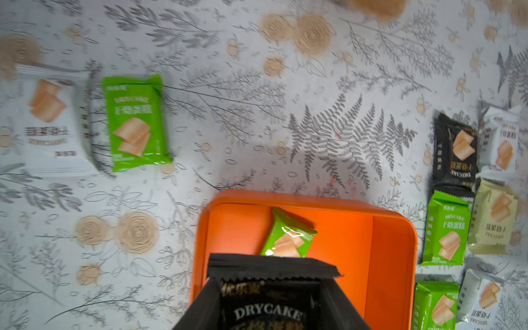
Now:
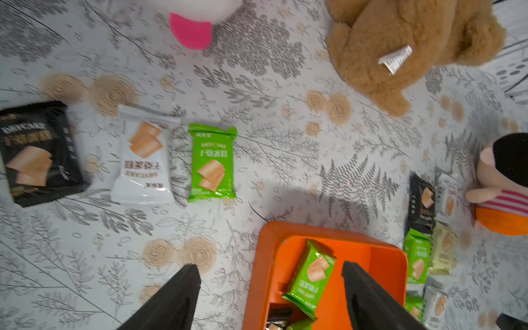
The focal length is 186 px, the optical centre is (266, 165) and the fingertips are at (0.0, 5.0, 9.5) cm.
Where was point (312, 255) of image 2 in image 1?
[276, 230]
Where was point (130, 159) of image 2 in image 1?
[33, 125]
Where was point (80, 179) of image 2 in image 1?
out of view
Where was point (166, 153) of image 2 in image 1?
[74, 114]
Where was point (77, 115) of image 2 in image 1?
out of view
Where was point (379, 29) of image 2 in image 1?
out of view
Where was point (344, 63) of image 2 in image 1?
out of view
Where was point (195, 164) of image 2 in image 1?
[111, 125]
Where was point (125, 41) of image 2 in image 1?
out of view
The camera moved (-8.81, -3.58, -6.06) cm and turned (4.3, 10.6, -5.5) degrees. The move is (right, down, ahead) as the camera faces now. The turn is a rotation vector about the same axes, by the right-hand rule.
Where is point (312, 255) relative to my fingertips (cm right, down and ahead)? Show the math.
Match in image 1: (276, 230)
Lens distortion: small
With the camera's turn undone = (276, 230) rotated by (-4.3, -10.6, 5.5) degrees = (234, 246)
Disparity in x = 234 - 312 = -78 px
Pixels from centre = 234 - 266 = -32 px
Depth = (focal length * move right - pixels from centre * move ahead) / disparity = (186 * (-8.81) - (-32) * (-6.06)) / (-78) = (-1638.66 - 193.92) / (-78) = -1832.58 / (-78) = 23.5 cm
Right of the camera ≈ 5.7 cm
Down from the camera ≈ 10.7 cm
Offset = (right, down, depth) - fingertips = (5.7, 10.7, 23.5) - (0.0, 5.0, 9.5) = (5.7, 5.7, 14.0) cm
Between the fingers? no
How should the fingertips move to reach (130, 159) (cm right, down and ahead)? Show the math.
Match in image 1: (33, 125)
Lens distortion: small
With the camera's turn undone = (33, 125) rotated by (-4.3, -10.6, 5.5) degrees = (-69, 99)
Disparity in x = -69 - 130 = -199 px
Pixels from centre = -69 - 266 = -335 px
Depth = (focal length * move right - pixels from centre * move ahead) / disparity = (186 * (-8.81) - (-335) * (-6.06)) / (-199) = (-1638.66 - 2030.1) / (-199) = -3668.76 / (-199) = 18.4 cm
Right of the camera = (x - centre x) * depth / focal length = (130 - 266) * 18.4 / 186 = -13.5 cm
Down from the camera = (y - centre y) * depth / focal length = (159 - 165) * 18.4 / 186 = -0.6 cm
Offset = (right, down, depth) - fingertips = (-13.5, -0.6, 18.4) - (0.0, 5.0, 9.5) = (-13.5, -5.6, 8.9) cm
Between the fingers? no
